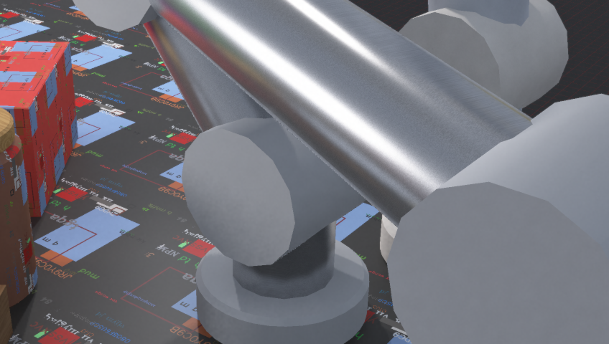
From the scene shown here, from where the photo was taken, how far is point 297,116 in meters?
0.448

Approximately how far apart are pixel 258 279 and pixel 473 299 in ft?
1.029

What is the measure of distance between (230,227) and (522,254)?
12.50 inches

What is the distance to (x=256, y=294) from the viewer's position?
64.0 cm

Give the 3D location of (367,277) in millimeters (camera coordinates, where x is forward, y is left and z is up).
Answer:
(668, -46, -77)

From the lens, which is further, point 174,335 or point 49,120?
point 49,120

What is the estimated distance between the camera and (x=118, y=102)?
3.341ft

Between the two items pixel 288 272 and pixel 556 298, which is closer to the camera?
pixel 556 298

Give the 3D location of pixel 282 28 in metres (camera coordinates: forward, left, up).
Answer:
(0.462, 0.011, 0.072)

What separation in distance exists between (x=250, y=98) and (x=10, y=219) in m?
0.194

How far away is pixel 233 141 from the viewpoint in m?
0.578

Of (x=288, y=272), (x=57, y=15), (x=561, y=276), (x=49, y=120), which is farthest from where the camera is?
(x=57, y=15)

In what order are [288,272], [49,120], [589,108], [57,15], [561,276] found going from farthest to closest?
1. [57,15]
2. [49,120]
3. [288,272]
4. [589,108]
5. [561,276]

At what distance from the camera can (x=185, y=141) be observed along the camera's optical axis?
93.6cm

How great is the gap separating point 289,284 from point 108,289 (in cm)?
15.5

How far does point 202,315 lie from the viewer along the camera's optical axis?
0.654m

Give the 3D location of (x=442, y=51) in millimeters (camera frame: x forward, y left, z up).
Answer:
(639, -96, 84)

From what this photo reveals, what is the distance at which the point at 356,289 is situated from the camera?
650 millimetres

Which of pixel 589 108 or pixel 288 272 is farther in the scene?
pixel 288 272

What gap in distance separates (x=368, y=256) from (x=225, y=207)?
18.8cm

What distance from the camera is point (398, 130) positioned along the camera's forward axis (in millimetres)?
392

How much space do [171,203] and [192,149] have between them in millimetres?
227

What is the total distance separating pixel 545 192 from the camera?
30.8cm
